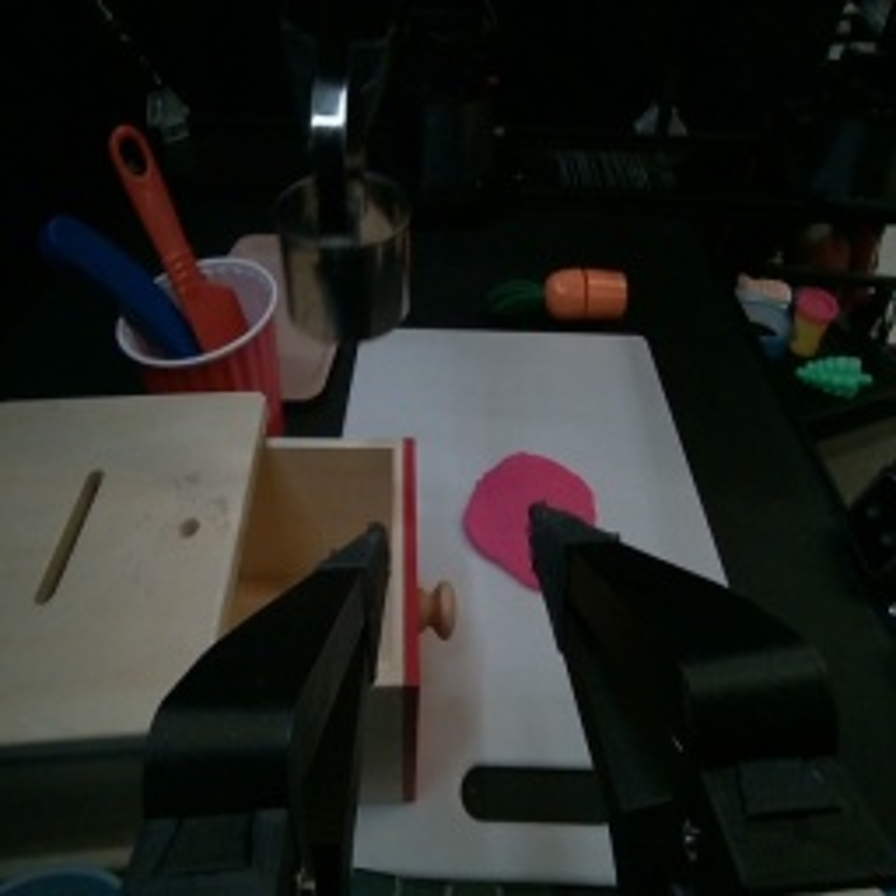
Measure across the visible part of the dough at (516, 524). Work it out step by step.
Physical size ≈ 8.4 cm
Opposite edges: (488, 558), (565, 467)
Size in the image = sqrt((565 - 488)^2 + (558 - 467)^2) = 119 px
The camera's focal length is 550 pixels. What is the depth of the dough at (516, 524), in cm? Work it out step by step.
Distance = focal length * physical size / size in the image = 550 * 8.4 / 119 = 38.8 cm
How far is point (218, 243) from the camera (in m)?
0.615
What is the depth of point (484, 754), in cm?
28.5
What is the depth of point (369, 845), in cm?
26.1
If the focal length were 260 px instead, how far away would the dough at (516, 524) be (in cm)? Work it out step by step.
Distance = focal length * physical size / size in the image = 260 * 8.4 / 119 = 18.4 cm
